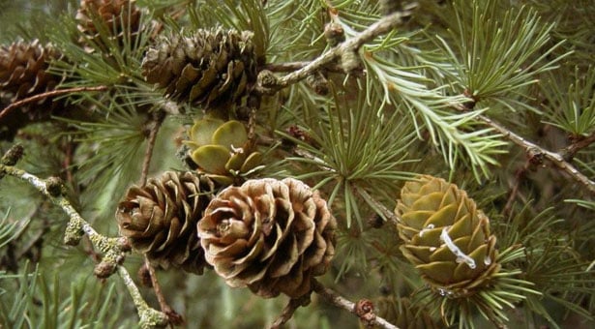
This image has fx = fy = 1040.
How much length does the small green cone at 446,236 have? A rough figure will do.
1 inch
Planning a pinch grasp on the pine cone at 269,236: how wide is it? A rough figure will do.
1 inch
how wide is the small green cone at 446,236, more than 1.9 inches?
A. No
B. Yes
A.
